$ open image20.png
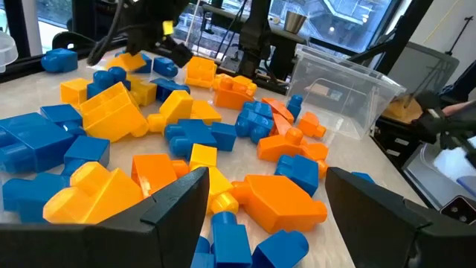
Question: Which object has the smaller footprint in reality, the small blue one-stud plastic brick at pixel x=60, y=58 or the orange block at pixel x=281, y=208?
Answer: the small blue one-stud plastic brick

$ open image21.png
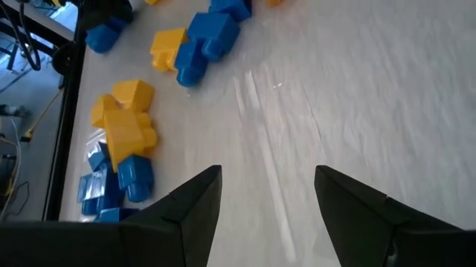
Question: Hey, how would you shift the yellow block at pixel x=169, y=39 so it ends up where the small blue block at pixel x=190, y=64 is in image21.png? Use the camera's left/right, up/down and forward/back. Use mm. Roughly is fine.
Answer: right by 40 millimetres, down by 48 millimetres and back by 37 millimetres

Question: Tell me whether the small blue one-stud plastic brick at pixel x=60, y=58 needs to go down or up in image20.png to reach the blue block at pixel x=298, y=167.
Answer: down

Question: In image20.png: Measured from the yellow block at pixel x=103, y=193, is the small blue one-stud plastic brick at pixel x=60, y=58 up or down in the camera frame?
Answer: up

